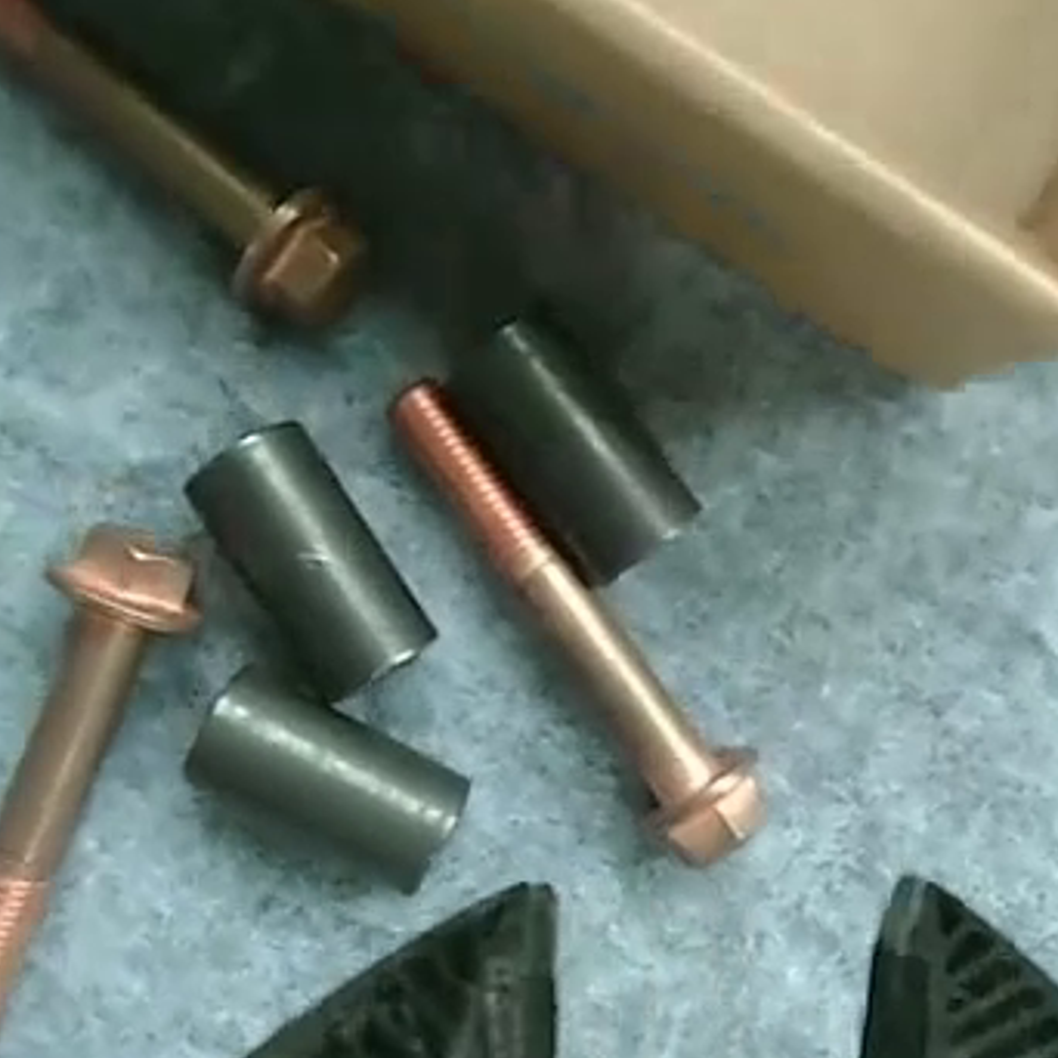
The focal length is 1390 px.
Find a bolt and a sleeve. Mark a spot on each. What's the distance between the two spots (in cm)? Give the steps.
Bolt: pixel (573, 623), depth ~ 18.7 cm
Sleeve: pixel (573, 443), depth ~ 18.0 cm
Difference across the image ~ 2.3 cm
Depth difference = 18.7 - 18.0 = 0.7 cm
Distance = sqrt(difference across the image**2 + depth difference**2) = sqrt(2.3**2 + 0.7**2) = 2.4 cm
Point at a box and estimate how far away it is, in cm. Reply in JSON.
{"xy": [870, 75], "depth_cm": 19.4}
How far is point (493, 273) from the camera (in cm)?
19.2
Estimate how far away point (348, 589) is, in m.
0.18
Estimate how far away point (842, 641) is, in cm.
20.0
